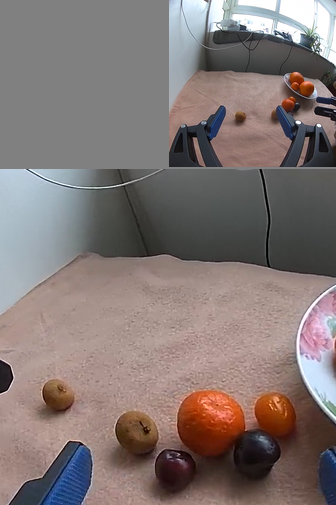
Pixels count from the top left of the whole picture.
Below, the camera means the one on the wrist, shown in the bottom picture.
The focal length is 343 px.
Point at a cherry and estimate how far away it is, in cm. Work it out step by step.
Location: (174, 467)
Edges: (155, 470), (196, 470)
Span in the image = 196 - 155 = 41 px
Real span ~ 2.4 cm
Distance from the camera = focal length * real span / span in the image = 343 * 2.4 / 41 = 20.1 cm
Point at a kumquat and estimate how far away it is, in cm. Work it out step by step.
Location: (274, 414)
Edges: (269, 392), (281, 438)
Span in the image = sqrt((281 - 269)**2 + (438 - 392)**2) = 48 px
Real span ~ 2.9 cm
Distance from the camera = focal length * real span / span in the image = 343 * 2.9 / 48 = 20.7 cm
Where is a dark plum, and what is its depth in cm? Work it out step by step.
Location: (256, 453)
Edges: (240, 474), (268, 434)
Span in the image = sqrt((268 - 240)**2 + (474 - 434)**2) = 49 px
Real span ~ 2.7 cm
Distance from the camera = focal length * real span / span in the image = 343 * 2.7 / 49 = 18.9 cm
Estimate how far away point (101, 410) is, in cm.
25.5
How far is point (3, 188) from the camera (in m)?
0.363
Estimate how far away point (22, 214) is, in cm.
40.2
